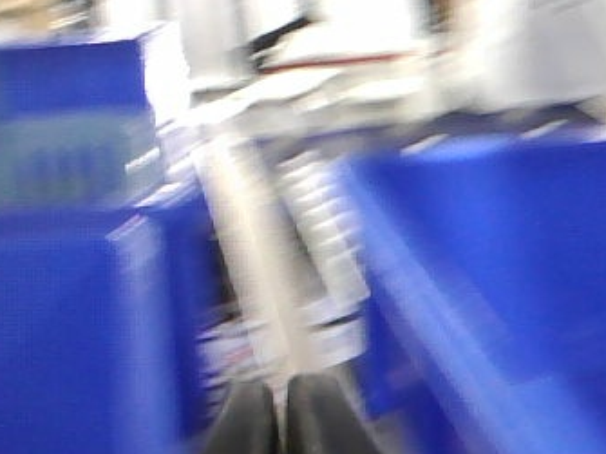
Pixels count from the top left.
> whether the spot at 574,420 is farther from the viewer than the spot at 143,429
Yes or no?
yes
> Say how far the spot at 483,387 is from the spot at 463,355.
roughly 2.1 cm
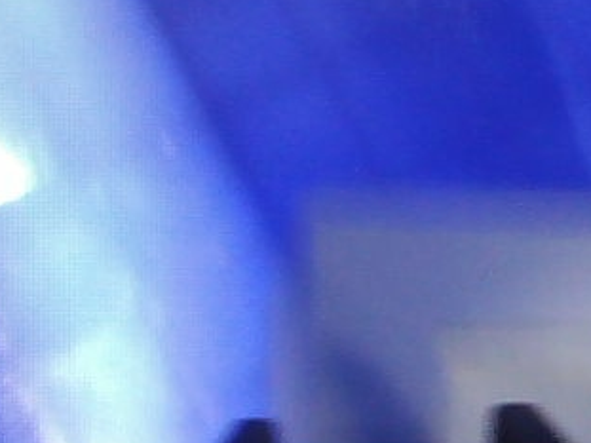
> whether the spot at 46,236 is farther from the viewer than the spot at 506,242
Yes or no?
yes
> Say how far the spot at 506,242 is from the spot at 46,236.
roughly 11.3 cm
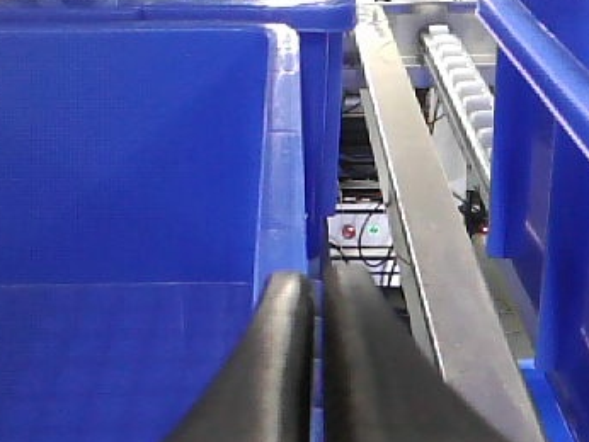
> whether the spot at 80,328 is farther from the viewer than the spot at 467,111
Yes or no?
no
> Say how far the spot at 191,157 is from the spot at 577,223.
roughly 20.4 cm
